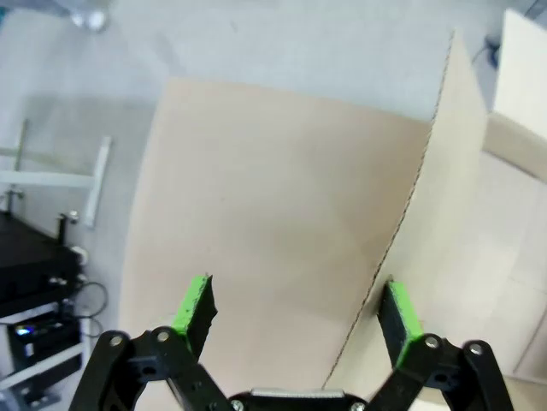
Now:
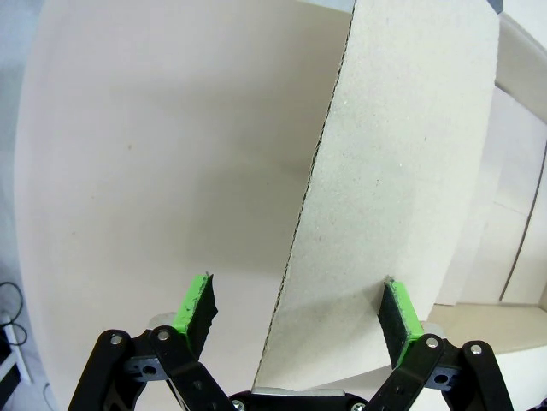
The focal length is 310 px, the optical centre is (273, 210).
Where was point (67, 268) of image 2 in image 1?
[150, 283]
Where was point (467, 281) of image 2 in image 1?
hidden
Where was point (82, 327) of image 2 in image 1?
hidden
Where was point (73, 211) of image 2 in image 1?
[164, 243]
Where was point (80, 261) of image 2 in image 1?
[162, 280]
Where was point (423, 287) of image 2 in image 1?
hidden
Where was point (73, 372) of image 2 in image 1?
hidden
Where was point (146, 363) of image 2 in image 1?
on the gripper
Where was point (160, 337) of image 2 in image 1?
on the gripper
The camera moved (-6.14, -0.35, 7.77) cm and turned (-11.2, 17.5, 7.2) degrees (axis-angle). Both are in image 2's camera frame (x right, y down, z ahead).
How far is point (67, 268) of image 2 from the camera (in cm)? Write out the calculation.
Match in image 1: (150, 283)
Lens distortion: too large to triangulate
Depth by eye ~ 25.6 cm
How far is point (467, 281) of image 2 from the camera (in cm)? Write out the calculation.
Match in image 1: hidden, so can't triangulate
Depth by eye ~ 30.4 cm
